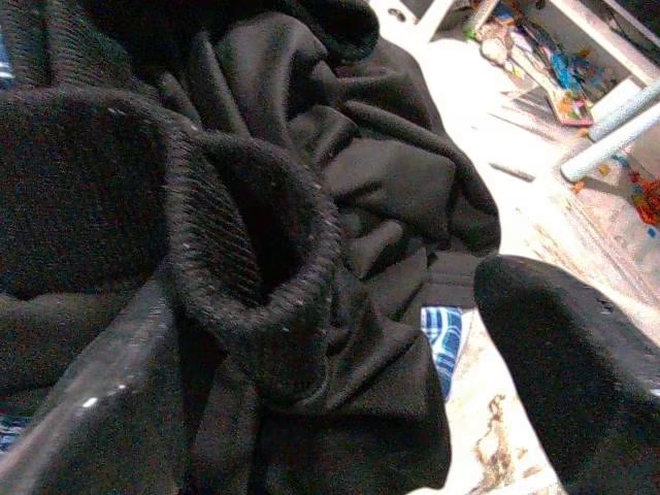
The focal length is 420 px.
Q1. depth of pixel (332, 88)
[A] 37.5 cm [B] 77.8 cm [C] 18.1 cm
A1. [C] 18.1 cm

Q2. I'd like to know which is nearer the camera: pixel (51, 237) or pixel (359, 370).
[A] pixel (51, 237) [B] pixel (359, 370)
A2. [A] pixel (51, 237)

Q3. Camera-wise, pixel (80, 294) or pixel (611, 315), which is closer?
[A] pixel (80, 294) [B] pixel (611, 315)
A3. [B] pixel (611, 315)

